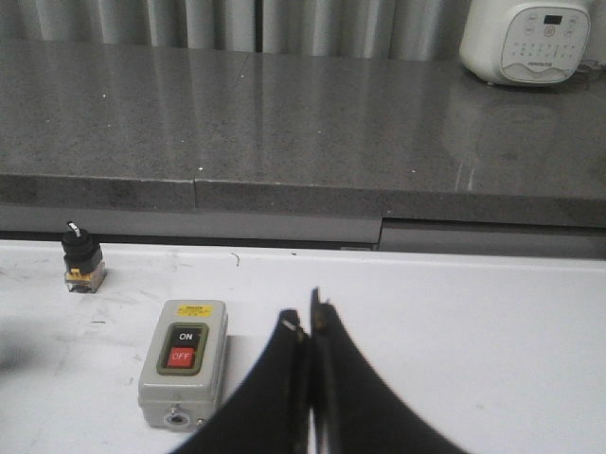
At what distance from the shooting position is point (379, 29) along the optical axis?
40.80 inches

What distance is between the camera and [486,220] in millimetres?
551

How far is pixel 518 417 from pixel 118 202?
0.46 metres

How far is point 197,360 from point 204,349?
0.043ft

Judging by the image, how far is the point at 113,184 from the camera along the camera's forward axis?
0.52 metres

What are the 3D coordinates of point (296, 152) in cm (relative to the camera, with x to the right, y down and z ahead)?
(-0.4, -8.2, 60.3)

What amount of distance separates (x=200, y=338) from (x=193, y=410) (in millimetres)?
54

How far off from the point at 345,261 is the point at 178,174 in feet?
0.73

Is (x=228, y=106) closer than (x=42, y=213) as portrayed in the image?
No

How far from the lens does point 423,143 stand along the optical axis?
25.64 inches

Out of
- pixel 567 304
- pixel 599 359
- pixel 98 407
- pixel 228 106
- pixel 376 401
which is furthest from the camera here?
pixel 228 106

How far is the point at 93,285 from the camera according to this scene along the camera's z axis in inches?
19.46

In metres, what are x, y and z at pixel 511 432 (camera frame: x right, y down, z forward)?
(0.173, 0.177, 0.383)

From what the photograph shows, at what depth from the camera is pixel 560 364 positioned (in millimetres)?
446

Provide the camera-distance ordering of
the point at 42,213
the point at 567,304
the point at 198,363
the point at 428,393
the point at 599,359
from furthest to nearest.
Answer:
the point at 42,213, the point at 567,304, the point at 599,359, the point at 428,393, the point at 198,363

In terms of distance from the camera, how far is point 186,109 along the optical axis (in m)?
0.72

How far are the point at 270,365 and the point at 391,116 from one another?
27.27 inches

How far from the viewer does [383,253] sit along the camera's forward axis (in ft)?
1.91

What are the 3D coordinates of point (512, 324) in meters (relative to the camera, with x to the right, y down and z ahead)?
(0.221, 0.113, 0.489)

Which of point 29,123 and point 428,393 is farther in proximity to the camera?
point 29,123

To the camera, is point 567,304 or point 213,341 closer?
point 213,341

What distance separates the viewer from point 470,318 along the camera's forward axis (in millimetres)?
493

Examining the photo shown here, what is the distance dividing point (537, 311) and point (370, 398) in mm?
505
